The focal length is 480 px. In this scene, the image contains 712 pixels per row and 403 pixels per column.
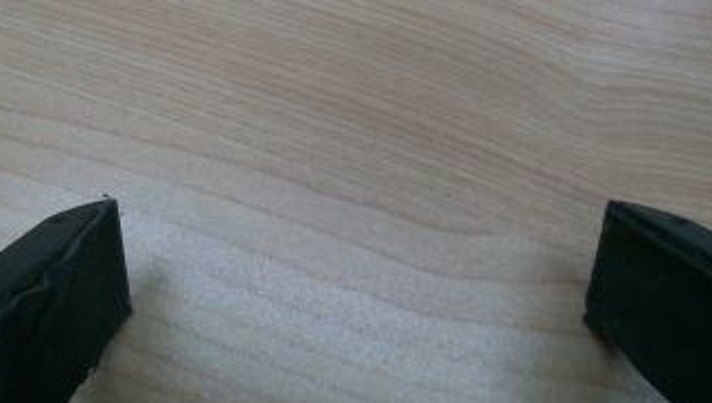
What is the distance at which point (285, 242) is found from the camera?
0.336 feet

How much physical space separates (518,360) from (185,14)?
119 millimetres

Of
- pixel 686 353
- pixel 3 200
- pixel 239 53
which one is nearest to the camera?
pixel 686 353

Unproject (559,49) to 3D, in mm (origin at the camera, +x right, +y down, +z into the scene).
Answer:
(55, -41, 132)

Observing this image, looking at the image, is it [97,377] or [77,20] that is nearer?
[97,377]

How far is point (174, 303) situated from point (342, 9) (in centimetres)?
9.0

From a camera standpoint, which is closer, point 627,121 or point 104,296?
point 104,296

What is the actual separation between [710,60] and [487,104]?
0.210ft

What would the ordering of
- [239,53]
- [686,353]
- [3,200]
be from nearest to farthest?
[686,353], [3,200], [239,53]

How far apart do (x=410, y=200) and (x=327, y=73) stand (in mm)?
40

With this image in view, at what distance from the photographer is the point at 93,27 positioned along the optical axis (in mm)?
122

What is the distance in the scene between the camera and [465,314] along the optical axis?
10.0 centimetres

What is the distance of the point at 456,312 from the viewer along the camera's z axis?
0.327ft

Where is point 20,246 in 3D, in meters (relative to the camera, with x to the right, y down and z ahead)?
(-0.047, 0.006, 0.063)

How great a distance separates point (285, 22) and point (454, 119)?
0.053m

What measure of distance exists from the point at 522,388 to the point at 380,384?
2.7cm

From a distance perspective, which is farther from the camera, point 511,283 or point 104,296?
point 511,283

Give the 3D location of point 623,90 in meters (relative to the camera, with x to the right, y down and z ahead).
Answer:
(0.068, -0.029, 0.127)

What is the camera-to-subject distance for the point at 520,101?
12.3 cm

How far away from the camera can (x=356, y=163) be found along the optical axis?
112 mm

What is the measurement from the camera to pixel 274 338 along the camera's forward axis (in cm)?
9.4

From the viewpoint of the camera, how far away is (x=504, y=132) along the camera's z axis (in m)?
0.119

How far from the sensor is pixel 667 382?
75 millimetres
